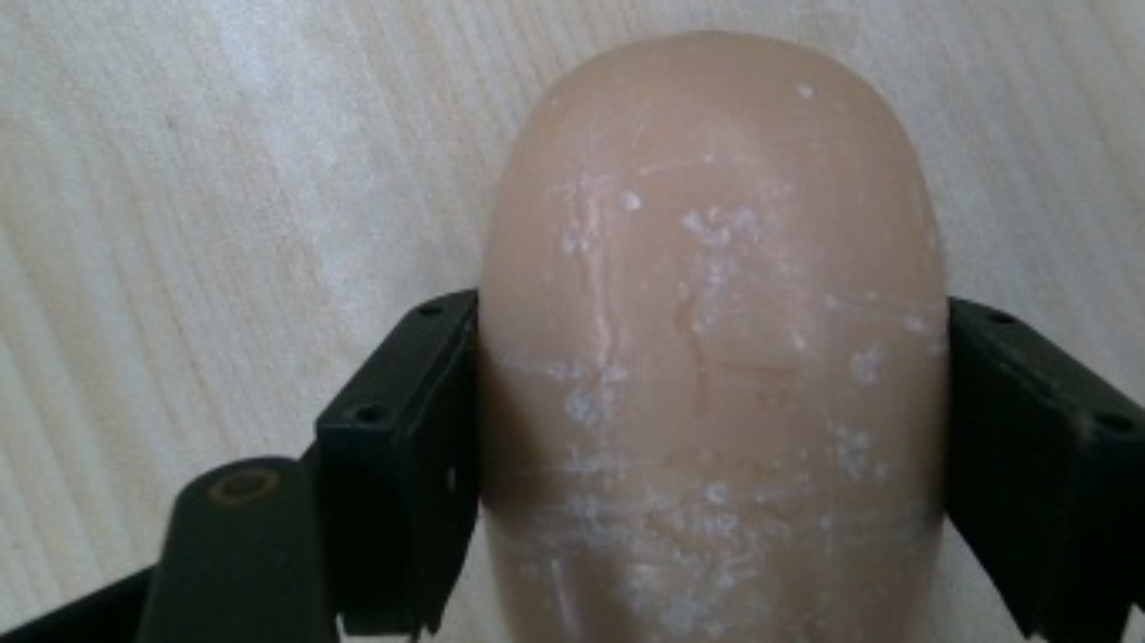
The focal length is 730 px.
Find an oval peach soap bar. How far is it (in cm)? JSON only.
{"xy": [715, 284], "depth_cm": 6.8}
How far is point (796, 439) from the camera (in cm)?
6.7
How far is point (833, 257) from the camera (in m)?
0.069
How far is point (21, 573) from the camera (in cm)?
10.8
